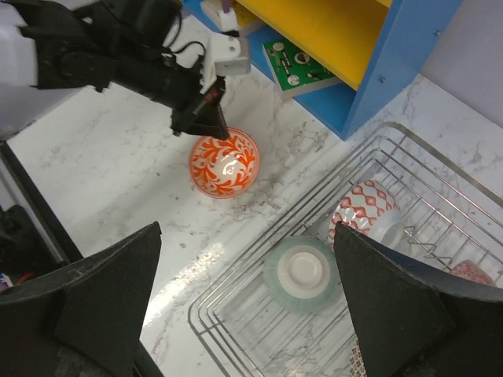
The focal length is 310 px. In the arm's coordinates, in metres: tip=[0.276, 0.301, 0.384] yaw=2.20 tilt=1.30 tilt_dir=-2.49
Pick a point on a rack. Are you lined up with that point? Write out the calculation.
Rack: pixel (252, 337)
Going straight down, the gripper lands at: (269, 300)
Error right in the picture ≈ -0.027 m
Error up in the picture ≈ -0.052 m
Picture right, in the arm's axes = (cos(yaw), sin(yaw)) = (cos(2.20), sin(2.20)) = (-0.589, 0.808)
Picture up, in the arm's axes = (-sin(yaw), cos(yaw)) = (-0.808, -0.589)
Move = error right × picture right + error up × picture up = -0.027 × (-0.589, 0.808) + (-0.052) × (-0.808, -0.589) = (0.058, 0.009) m
New position = tip + move = (0.276, 0.301) + (0.058, 0.009) = (0.334, 0.310) m
Length of the move = √(0.058² + 0.009²) = 0.059 m
Lined up (within 0.02 m)? 0.059 ≥ 0.02, so no
